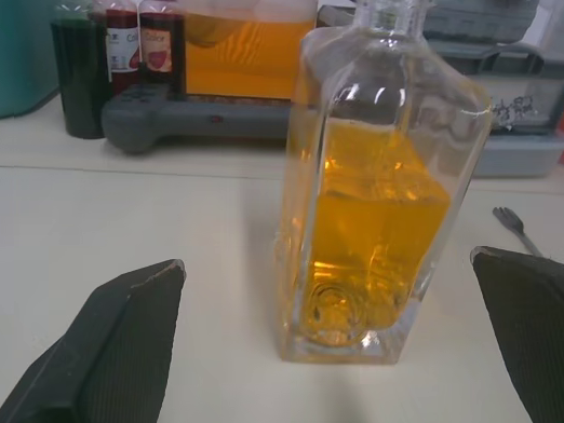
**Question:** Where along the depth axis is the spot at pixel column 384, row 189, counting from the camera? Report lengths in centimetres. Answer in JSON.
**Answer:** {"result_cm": 14.2}

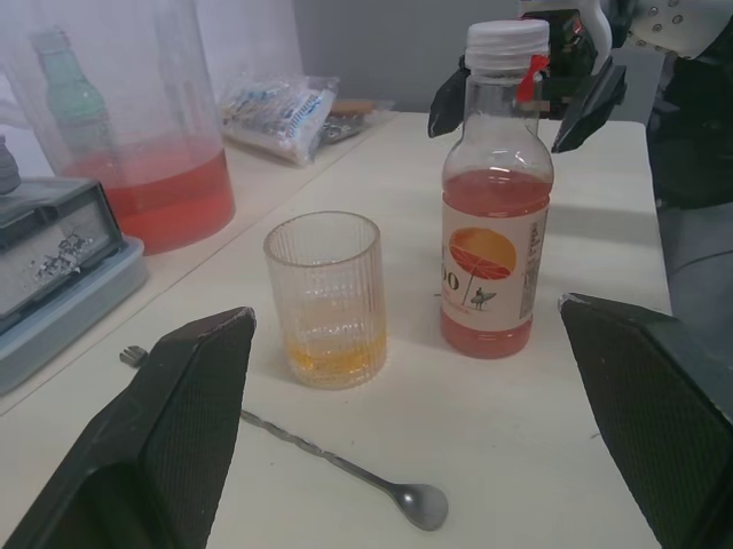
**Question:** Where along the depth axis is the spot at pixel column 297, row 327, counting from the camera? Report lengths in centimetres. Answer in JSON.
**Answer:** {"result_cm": 26.9}

